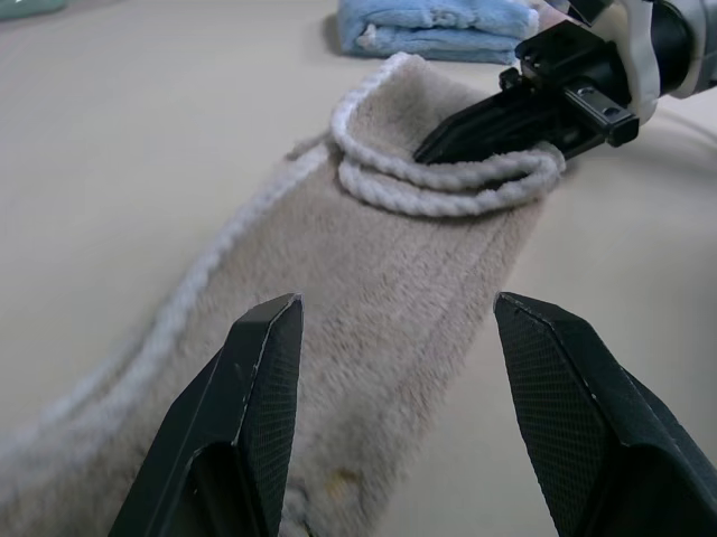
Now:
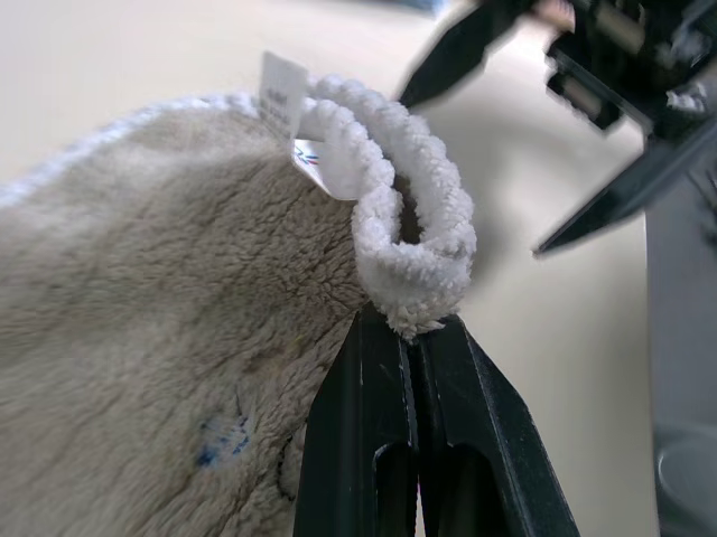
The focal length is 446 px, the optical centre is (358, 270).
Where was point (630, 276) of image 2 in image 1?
out of view
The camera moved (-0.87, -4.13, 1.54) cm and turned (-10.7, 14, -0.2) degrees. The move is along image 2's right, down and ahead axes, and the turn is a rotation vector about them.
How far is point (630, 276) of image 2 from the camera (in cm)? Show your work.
Match in image 1: out of view, so can't triangulate
Depth by eye ≈ 21.3 cm
